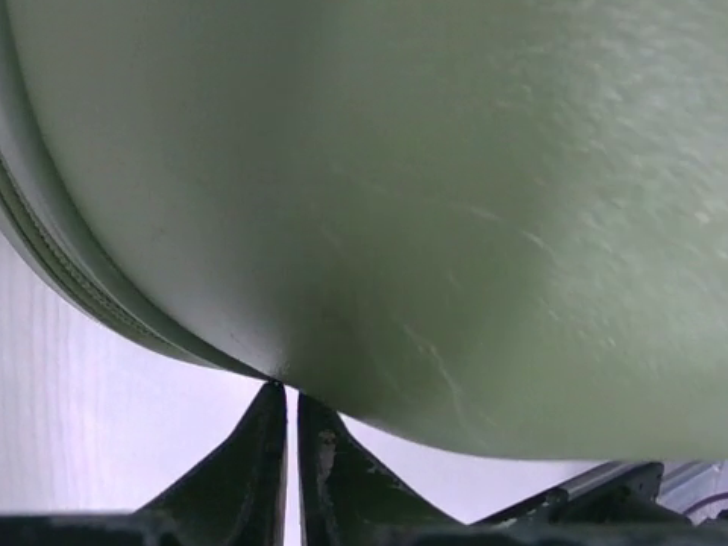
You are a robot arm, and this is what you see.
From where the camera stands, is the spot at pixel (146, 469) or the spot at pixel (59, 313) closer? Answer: The spot at pixel (59, 313).
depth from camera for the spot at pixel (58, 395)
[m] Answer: Approximately 0.245 metres.
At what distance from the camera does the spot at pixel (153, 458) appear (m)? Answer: Approximately 0.281 metres.
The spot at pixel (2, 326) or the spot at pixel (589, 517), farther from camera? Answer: The spot at pixel (589, 517).
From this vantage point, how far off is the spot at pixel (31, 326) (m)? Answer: Approximately 0.232 metres.
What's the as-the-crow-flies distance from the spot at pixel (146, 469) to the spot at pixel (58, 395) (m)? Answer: Approximately 0.057 metres.
